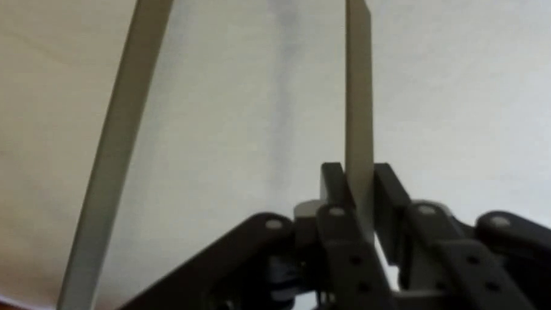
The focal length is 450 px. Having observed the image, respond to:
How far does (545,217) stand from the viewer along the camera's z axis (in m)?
0.28

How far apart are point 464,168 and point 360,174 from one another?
0.13 m

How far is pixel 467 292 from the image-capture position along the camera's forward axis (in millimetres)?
88

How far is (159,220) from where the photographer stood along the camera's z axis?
28.7cm

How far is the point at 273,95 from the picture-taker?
246 millimetres

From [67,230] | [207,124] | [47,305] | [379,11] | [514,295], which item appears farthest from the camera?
[47,305]

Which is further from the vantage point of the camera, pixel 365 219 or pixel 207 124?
pixel 207 124

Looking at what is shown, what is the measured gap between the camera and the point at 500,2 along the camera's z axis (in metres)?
0.22

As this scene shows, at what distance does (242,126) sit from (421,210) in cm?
14.4

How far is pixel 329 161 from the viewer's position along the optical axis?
26.3 centimetres

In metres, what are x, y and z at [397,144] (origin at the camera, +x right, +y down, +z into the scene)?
(0.070, -0.006, 0.257)

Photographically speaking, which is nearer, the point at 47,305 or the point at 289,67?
the point at 289,67

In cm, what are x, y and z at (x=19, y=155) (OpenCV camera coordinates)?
(-15.4, 0.0, 27.0)

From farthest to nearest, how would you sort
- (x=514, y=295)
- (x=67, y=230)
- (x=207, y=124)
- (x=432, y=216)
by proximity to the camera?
(x=67, y=230)
(x=207, y=124)
(x=432, y=216)
(x=514, y=295)

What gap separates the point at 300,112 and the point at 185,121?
6.6 centimetres

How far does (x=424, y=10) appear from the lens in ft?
0.73

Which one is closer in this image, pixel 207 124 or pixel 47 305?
pixel 207 124

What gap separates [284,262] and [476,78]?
17.3 cm

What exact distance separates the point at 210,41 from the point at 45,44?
88mm

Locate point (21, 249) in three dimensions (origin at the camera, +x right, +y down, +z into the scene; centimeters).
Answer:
(-17.4, 6.5, 30.9)

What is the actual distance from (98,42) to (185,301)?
185 mm

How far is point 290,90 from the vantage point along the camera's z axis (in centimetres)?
24.4

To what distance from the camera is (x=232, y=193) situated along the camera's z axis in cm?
27.5
